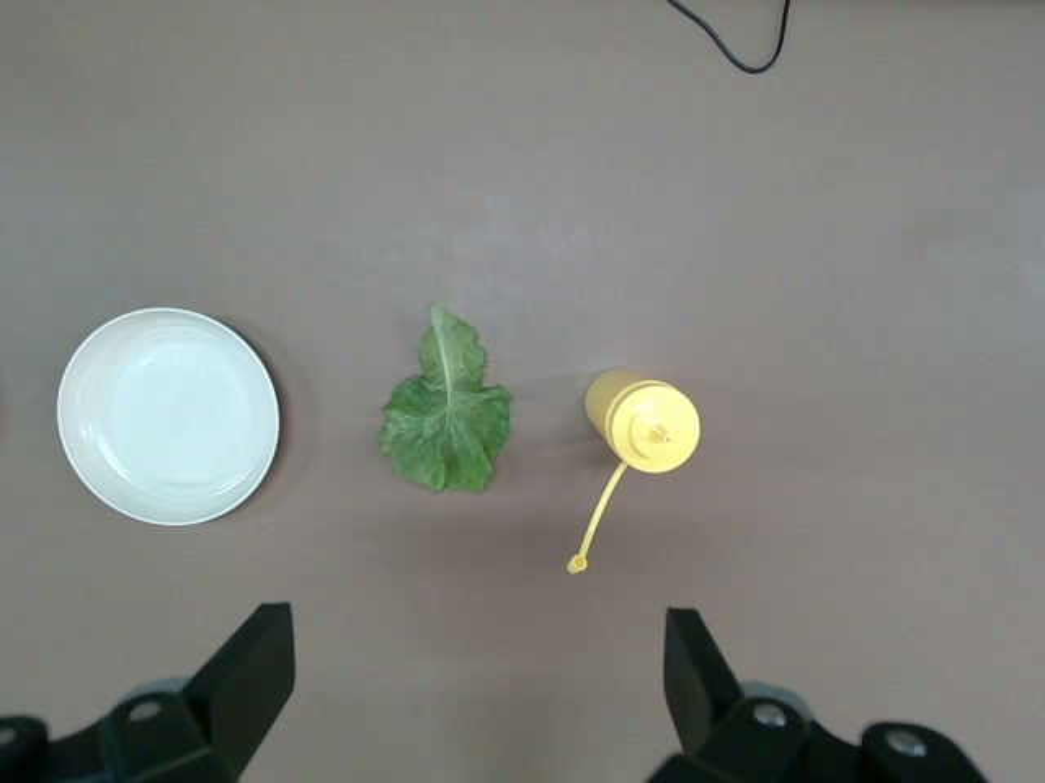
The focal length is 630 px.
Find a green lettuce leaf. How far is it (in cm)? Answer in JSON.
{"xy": [444, 416], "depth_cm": 58.1}
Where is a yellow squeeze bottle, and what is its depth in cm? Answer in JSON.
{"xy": [649, 424], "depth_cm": 42.1}
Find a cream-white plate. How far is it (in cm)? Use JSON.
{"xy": [168, 416], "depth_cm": 58.5}
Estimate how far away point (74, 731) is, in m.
0.617
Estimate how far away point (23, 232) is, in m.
0.572
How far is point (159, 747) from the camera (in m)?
0.097
